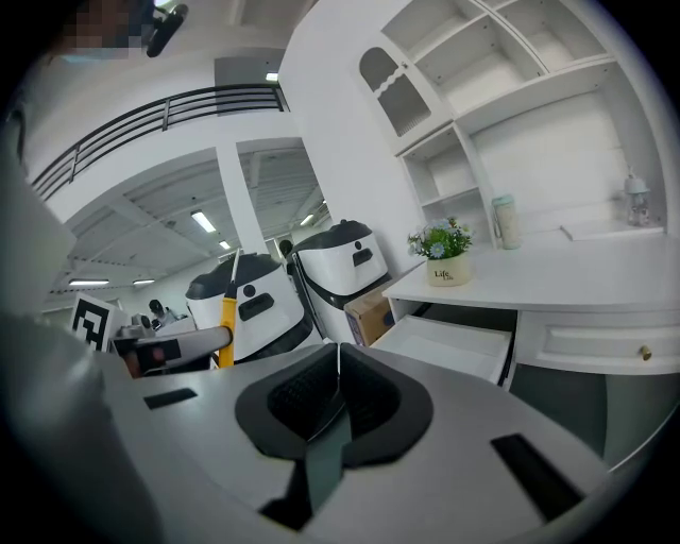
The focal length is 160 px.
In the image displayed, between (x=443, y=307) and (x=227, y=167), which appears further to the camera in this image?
(x=227, y=167)

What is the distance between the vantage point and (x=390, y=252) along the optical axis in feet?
4.002

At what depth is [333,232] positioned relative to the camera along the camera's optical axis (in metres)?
0.947

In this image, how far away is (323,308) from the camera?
3.212 ft

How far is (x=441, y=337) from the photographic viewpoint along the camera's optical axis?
1.444 ft

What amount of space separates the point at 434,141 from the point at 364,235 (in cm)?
64.3

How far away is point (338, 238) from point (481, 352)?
0.830 metres

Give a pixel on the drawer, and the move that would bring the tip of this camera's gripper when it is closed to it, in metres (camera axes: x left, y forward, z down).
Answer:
(452,343), offset (-0.349, 0.305, 0.184)

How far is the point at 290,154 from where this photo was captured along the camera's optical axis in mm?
2336

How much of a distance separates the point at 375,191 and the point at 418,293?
934mm

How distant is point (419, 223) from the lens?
3.039 ft

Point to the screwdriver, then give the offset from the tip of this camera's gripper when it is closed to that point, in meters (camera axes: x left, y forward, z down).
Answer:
[228,312], offset (0.128, 0.062, 0.003)

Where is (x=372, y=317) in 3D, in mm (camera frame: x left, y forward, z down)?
(-130, 643, 208)

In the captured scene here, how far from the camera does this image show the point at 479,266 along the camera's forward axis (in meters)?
0.419

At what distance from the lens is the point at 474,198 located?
2.043ft

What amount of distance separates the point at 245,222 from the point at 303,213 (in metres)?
3.451

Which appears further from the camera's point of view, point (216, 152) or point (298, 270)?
point (216, 152)

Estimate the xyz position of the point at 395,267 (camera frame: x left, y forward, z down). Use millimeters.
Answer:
(-429, 1226, 2)

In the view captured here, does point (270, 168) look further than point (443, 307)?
Yes
